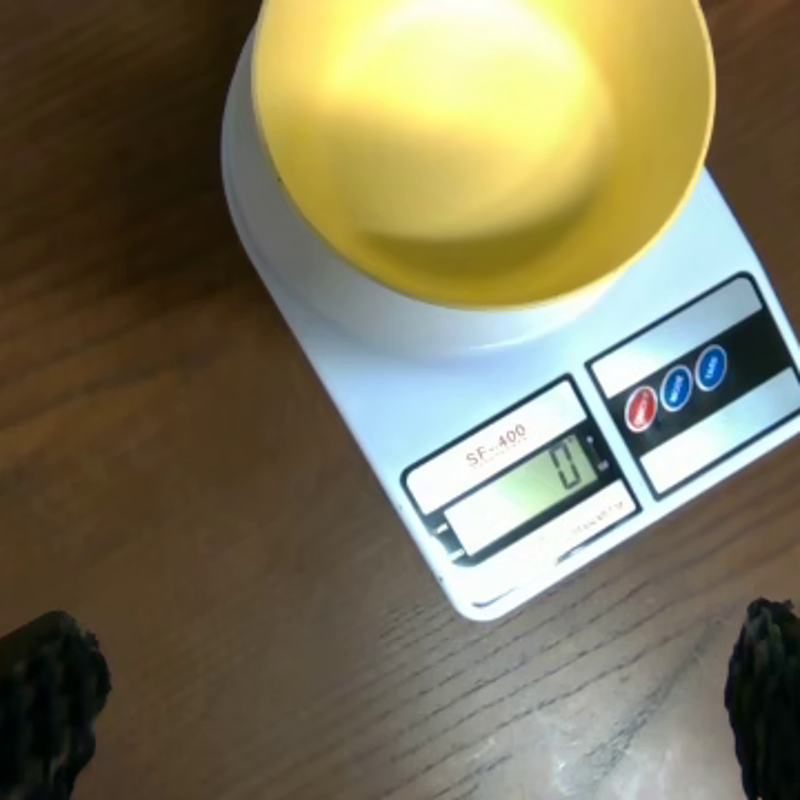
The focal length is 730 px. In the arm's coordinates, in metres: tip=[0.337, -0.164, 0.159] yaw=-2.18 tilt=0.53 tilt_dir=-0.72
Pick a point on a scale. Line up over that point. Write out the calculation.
Scale: pixel (545, 434)
Spot straight below the gripper: (388, 531)
Gap right in the image ≈ 0.052 m
Gap up in the image ≈ 0.035 m
Image right, in the arm's axes = (cos(yaw), sin(yaw)) = (cos(-2.18), sin(-2.18)) = (-0.572, -0.820)
Image up, in the arm's axes = (-sin(yaw), cos(yaw)) = (0.820, -0.572)
Move = gap right * image right + gap up * image up = 0.052 * (-0.572, -0.820) + 0.035 * (0.820, -0.572) = (-0.001, -0.063) m
Target = tip + move = (0.337, -0.164) + (-0.001, -0.063) = (0.336, -0.227) m
Distance to move = sqrt((-0.001)^2 + (-0.063)^2) = 0.063 m
Lined up to begin with (within 0.02 m)? 0.063 >= 0.02, so no
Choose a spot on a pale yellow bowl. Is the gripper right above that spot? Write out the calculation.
Pale yellow bowl: pixel (487, 125)
Spot straight below the gripper: (388, 531)
Gap right in the image ≈ 0.027 m
Gap up in the image ≈ 0.129 m
Image right, in the arm's axes = (cos(yaw), sin(yaw)) = (cos(-2.18), sin(-2.18)) = (-0.572, -0.820)
Image up, in the arm's axes = (-sin(yaw), cos(yaw)) = (0.820, -0.572)
Move = gap right * image right + gap up * image up = 0.027 * (-0.572, -0.820) + 0.129 * (0.820, -0.572) = (0.090, -0.096) m
Target = tip + move = (0.337, -0.164) + (0.090, -0.096) = (0.427, -0.260) m
Distance to move = sqrt(0.090^2 + (-0.096)^2) = 0.132 m
Lined up (within 0.02 m)? 0.132 >= 0.02, so no
